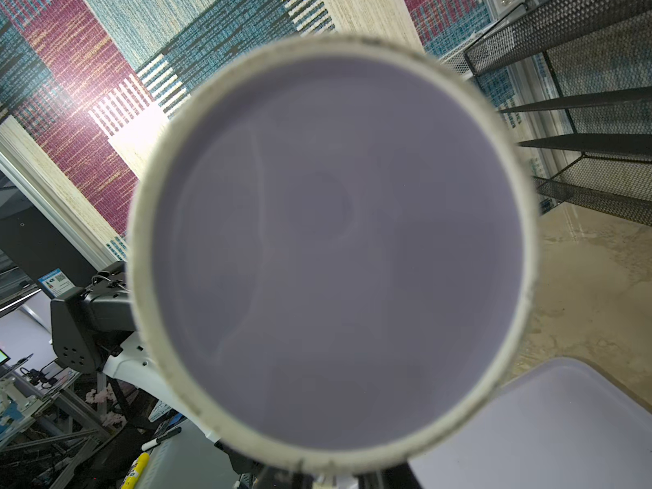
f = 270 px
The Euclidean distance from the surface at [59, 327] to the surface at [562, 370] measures 64.2 cm.
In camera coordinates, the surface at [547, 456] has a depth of 29.4 cm.
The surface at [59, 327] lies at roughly 35.9 cm from the camera.
